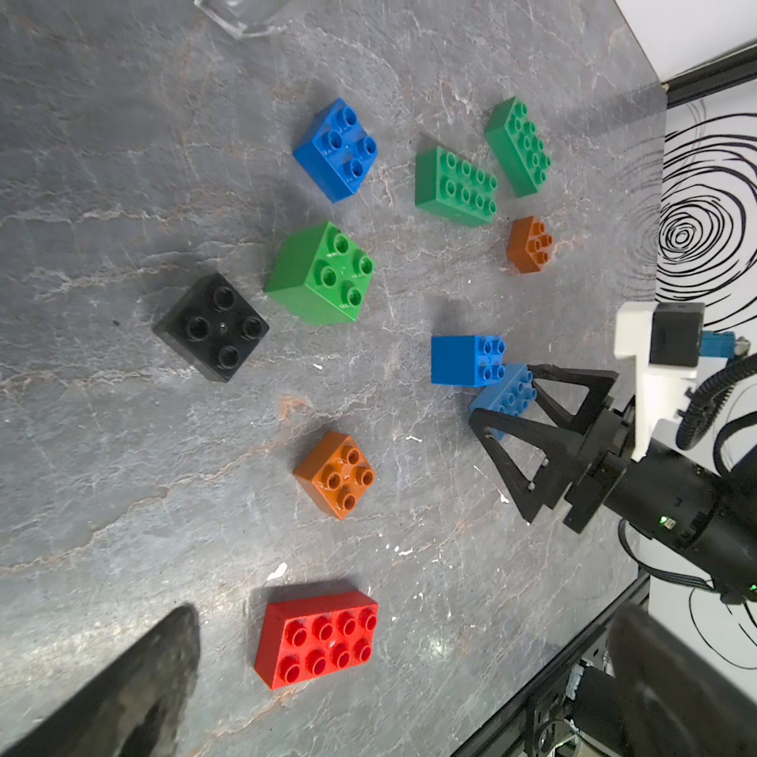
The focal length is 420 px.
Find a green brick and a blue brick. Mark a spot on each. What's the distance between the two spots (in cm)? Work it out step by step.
Green brick: pixel (319, 279), depth ~ 18.6 cm
Blue brick: pixel (336, 153), depth ~ 21.4 cm
Gap across the image ~ 6.6 cm
Depth gap = 21.4 - 18.6 = 2.8 cm
Distance = sqrt(gap across the image**2 + depth gap**2) = sqrt(6.6**2 + 2.8**2) = 7.2 cm
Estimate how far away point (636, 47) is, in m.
0.55
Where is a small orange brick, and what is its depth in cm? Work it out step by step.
Location: (336, 474)
Edges: (311, 451), (361, 496)
Apparent size = sqrt((361 - 311)**2 + (496 - 451)**2) = 67 px
Actual size ~ 3.6 cm
Depth = focal length * actual size / apparent size = 420 * 3.6 / 67 = 22.6 cm
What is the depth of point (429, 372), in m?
0.30
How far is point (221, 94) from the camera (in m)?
0.19
